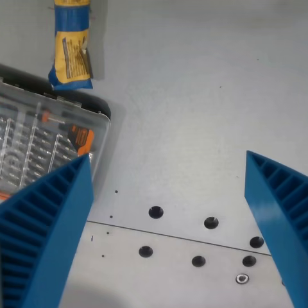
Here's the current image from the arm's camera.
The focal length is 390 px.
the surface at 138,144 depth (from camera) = 439 millimetres.
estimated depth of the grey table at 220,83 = 408 millimetres.
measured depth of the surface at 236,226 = 480 millimetres.
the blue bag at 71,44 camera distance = 365 millimetres.
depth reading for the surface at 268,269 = 504 millimetres.
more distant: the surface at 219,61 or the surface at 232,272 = The surface at 232,272.
